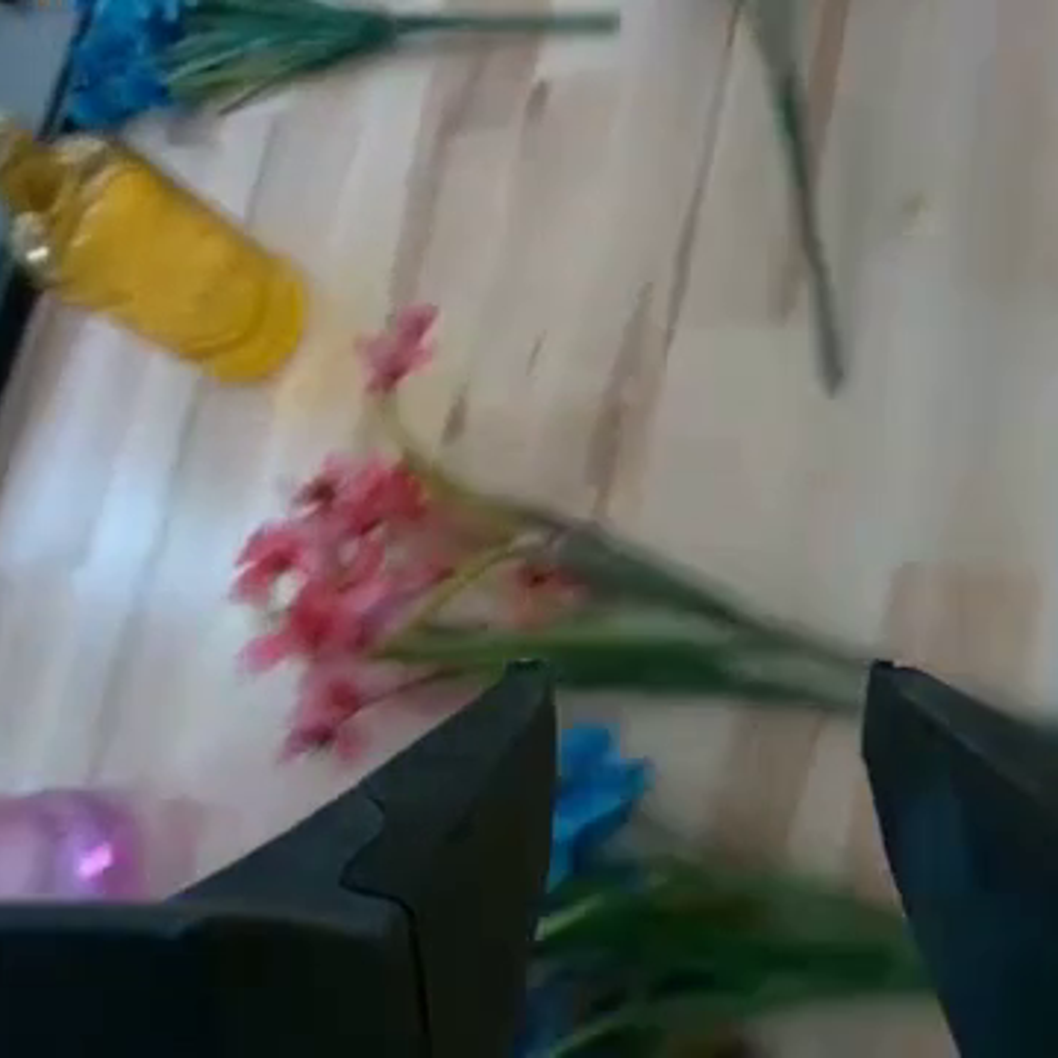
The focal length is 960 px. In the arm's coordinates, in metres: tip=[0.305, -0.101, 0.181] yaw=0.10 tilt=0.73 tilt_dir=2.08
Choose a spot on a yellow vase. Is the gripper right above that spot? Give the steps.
Yellow vase: at (121, 239)
Where the gripper would land: (883, 789)
Offset right in the picture: about -0.249 m
Offset up in the picture: about 0.195 m
Picture right, in the arm's axes = (cos(yaw), sin(yaw)) = (cos(0.10), sin(0.10)) = (0.995, 0.100)
Picture up, in the arm's axes = (-sin(yaw), cos(yaw)) = (-0.100, 0.995)
Move = offset right * picture right + offset up * picture up = -0.249 * (0.995, 0.100) + 0.195 * (-0.100, 0.995) = (-0.267, 0.169) m
New position = tip + move = (0.305, -0.101) + (-0.267, 0.169) = (0.038, 0.068) m
Distance to move = sqrt((-0.267)^2 + 0.169^2) = 0.316 m
Lined up (within 0.02 m)? 0.316 >= 0.02, so no
